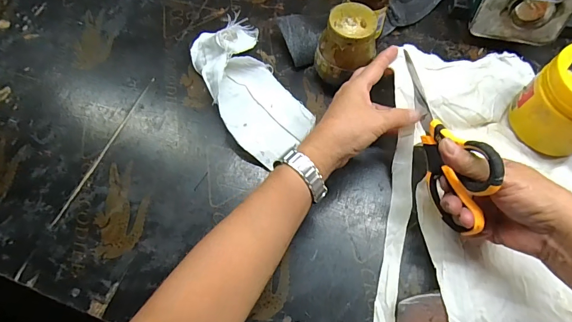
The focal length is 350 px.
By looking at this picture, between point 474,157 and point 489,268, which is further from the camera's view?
point 489,268

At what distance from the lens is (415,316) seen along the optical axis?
12.92 inches

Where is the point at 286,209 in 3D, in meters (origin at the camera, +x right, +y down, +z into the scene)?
(0.000, 0.042, 0.313)

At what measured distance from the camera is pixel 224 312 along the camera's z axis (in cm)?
27.4

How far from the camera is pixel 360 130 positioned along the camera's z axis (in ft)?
1.085

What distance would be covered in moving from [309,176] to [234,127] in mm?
130

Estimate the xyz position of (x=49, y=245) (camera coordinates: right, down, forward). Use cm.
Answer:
(-24.8, 8.9, 37.4)

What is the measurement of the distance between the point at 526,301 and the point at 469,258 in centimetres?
6.0

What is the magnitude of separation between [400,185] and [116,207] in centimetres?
31.4

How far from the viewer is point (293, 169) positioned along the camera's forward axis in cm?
32.0

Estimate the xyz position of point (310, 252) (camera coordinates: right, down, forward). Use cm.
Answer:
(2.6, 9.6, 37.3)

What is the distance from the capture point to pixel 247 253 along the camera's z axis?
0.291 metres

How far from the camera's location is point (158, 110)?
441mm

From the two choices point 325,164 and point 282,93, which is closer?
point 325,164

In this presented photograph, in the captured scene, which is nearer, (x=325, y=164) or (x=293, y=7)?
(x=325, y=164)

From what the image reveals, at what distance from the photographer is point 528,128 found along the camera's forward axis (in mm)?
407

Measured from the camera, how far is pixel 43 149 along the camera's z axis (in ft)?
1.362

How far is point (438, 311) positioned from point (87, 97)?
1.511 feet

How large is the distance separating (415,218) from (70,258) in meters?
0.368

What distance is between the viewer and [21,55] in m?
0.463

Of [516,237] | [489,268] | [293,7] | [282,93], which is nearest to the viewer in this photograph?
[516,237]

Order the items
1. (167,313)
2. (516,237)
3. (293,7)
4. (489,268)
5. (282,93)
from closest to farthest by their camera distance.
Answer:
(167,313) → (516,237) → (489,268) → (282,93) → (293,7)

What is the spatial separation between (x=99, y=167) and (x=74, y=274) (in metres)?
0.116
